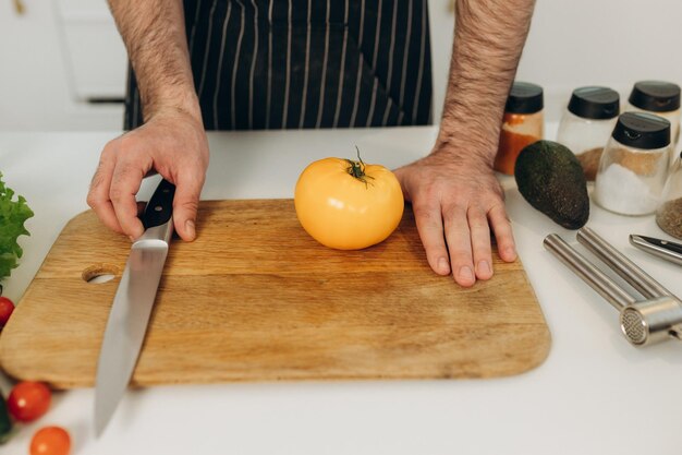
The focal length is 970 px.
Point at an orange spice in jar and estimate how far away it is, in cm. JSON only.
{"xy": [520, 124], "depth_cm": 109.3}
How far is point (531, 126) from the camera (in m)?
1.096
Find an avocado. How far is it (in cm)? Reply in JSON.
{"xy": [553, 182], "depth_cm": 97.9}
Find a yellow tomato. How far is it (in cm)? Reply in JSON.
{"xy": [348, 203], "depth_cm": 90.6}
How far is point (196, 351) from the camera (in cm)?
82.5
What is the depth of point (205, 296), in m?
0.882
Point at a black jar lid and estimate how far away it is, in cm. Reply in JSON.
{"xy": [642, 131], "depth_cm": 96.3}
